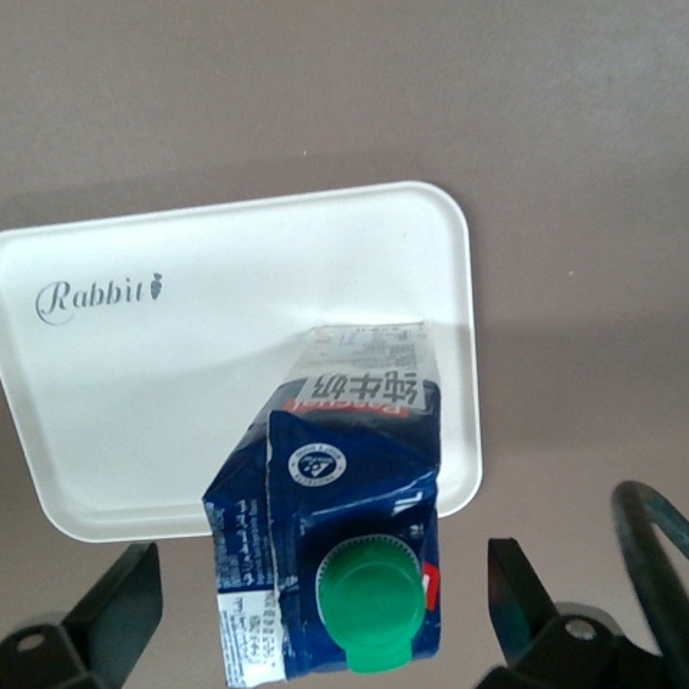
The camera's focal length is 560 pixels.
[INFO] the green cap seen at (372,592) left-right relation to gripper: Right
